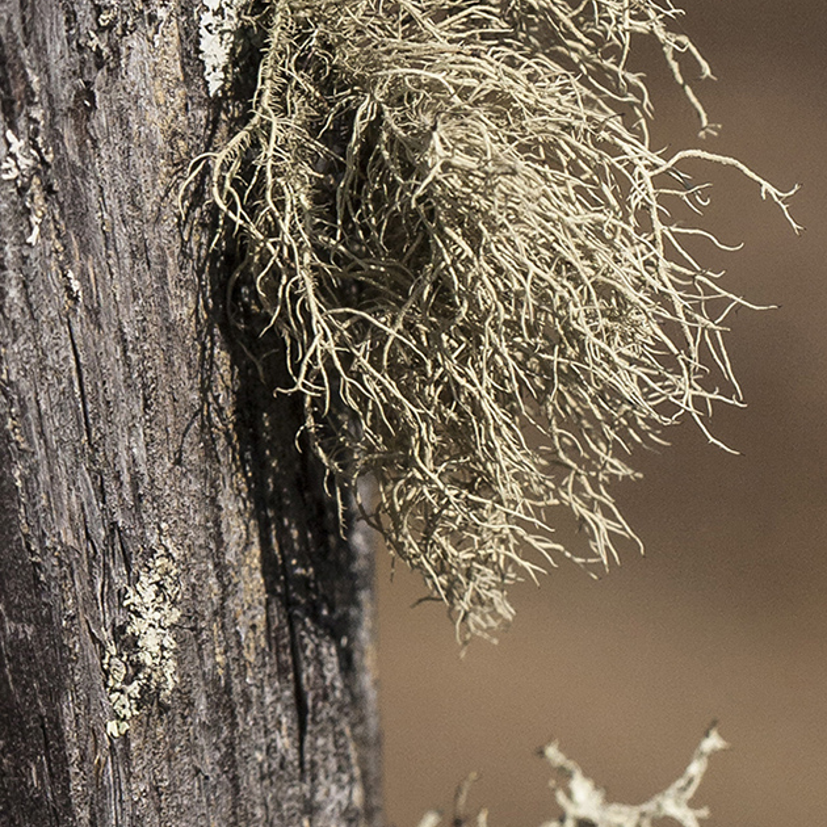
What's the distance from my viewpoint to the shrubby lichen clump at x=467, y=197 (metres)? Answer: about 0.149m
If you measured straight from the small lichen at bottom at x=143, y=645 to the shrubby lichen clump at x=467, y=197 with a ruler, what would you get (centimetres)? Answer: about 4.9cm
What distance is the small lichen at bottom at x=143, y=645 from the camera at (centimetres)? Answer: about 15.1cm
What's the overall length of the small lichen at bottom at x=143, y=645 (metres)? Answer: about 0.017m
